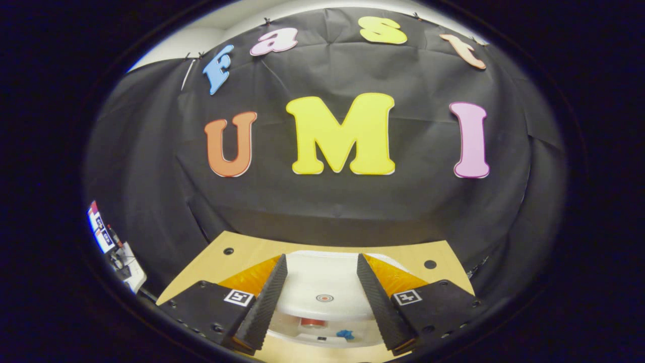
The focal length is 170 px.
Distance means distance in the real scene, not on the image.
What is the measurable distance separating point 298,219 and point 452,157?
636 mm

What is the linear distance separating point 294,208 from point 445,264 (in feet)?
2.23

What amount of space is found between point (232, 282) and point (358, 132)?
51.6 cm

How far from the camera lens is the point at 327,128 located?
49.8 centimetres

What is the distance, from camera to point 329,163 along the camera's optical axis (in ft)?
1.76

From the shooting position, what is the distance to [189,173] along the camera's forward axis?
653 mm

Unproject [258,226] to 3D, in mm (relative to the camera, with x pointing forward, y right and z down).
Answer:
(691, -317, 208)

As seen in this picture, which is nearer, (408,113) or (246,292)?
(246,292)

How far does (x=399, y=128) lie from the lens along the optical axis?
44.7 centimetres

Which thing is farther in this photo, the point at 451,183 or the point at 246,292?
the point at 451,183

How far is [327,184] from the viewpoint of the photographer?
564 mm

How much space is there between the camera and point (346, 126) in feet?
1.59

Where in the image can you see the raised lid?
(322,292)

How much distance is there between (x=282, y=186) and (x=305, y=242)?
302mm

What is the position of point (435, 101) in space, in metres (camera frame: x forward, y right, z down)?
(0.374, 0.367, -0.325)

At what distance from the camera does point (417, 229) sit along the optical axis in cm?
55.7

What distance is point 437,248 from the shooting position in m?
0.55

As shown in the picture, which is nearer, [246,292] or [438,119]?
[246,292]
